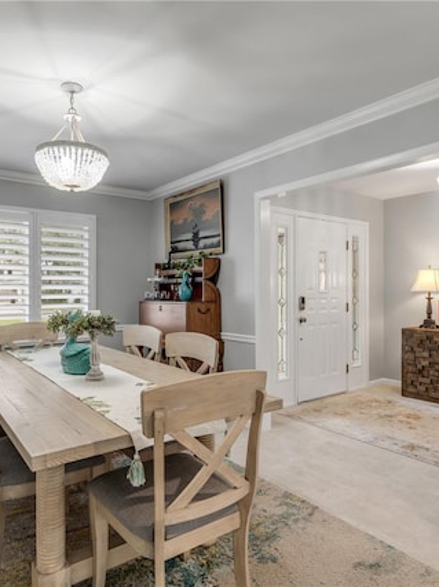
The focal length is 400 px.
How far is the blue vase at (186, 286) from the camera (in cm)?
419.9
